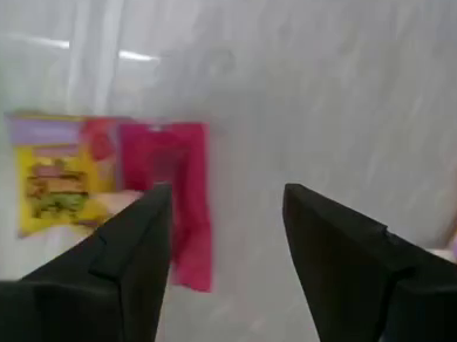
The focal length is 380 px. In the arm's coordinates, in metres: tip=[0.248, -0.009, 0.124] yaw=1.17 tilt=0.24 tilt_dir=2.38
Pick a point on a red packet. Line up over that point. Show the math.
Red packet: at (192, 177)
Going straight down, the gripper lands at: (194, 147)
Error right in the picture ≈ -0.002 m
Error up in the picture ≈ -0.019 m
Picture right, in the arm's axes = (cos(yaw), sin(yaw)) = (cos(1.17), sin(1.17)) = (0.390, 0.921)
Picture up, in the arm's axes = (-sin(yaw), cos(yaw)) = (-0.921, 0.390)
Move = error right * picture right + error up * picture up = -0.002 * (0.390, 0.921) + (-0.019) * (-0.921, 0.390) = (0.017, -0.009) m
New position = tip + move = (0.248, -0.009) + (0.017, -0.009) = (0.265, -0.018) m
Distance to move = sqrt(0.017^2 + (-0.009)^2) = 0.019 m
Lined up already (within 0.02 m)? 0.019 < 0.02, so yes
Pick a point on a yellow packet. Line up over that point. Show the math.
Yellow packet: at (56, 172)
Going straight down, the gripper lands at: (194, 147)
Error right in the picture ≈ -0.081 m
Error up in the picture ≈ -0.011 m
Picture right, in the arm's axes = (cos(yaw), sin(yaw)) = (cos(1.17), sin(1.17)) = (0.390, 0.921)
Picture up, in the arm's axes = (-sin(yaw), cos(yaw)) = (-0.921, 0.390)
Move = error right * picture right + error up * picture up = -0.081 * (0.390, 0.921) + (-0.011) * (-0.921, 0.390) = (-0.021, -0.079) m
New position = tip + move = (0.248, -0.009) + (-0.021, -0.079) = (0.227, -0.088) m
Distance to move = sqrt((-0.021)^2 + (-0.079)^2) = 0.082 m
Lined up already (within 0.02 m)? 0.082 >= 0.02, so no
